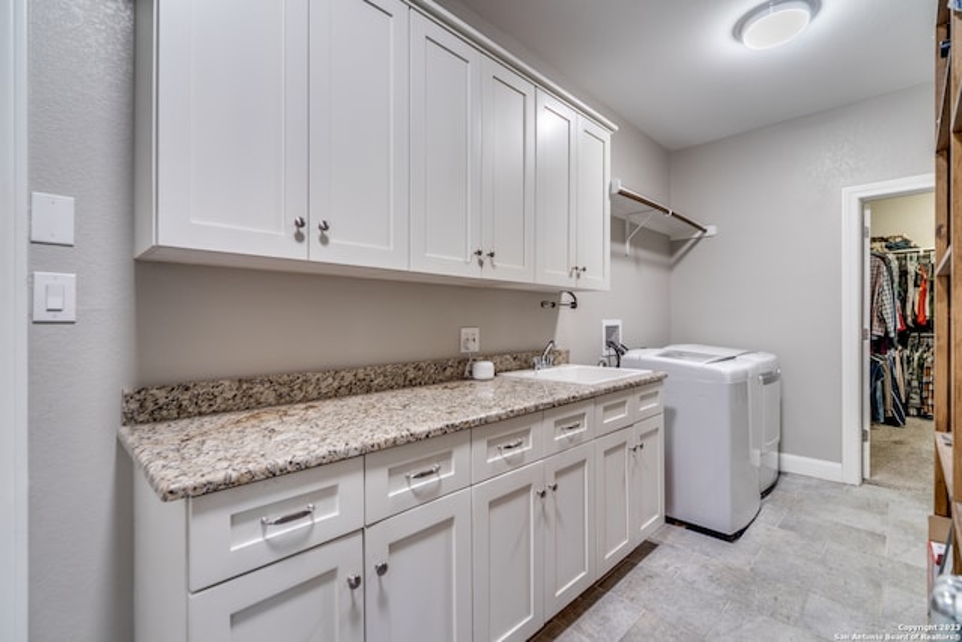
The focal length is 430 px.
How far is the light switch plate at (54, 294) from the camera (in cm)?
101.5
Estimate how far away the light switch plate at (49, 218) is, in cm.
101.1
